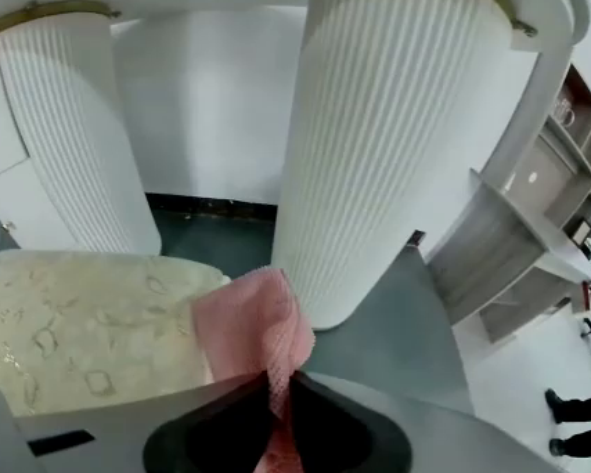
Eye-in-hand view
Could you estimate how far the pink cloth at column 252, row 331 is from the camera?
approx. 12.0 cm
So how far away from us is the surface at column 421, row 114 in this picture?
approx. 20.4 cm
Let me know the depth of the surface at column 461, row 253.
approx. 76.4 cm
